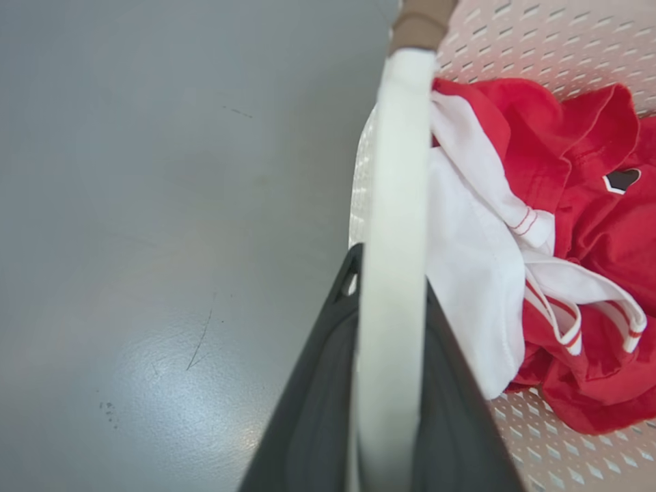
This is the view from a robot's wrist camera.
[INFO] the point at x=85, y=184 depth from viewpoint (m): 0.198
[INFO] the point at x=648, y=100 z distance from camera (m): 0.159
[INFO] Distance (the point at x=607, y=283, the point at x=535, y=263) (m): 0.033
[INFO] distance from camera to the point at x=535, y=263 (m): 0.144
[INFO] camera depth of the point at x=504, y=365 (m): 0.141
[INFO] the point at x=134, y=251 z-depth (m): 0.207
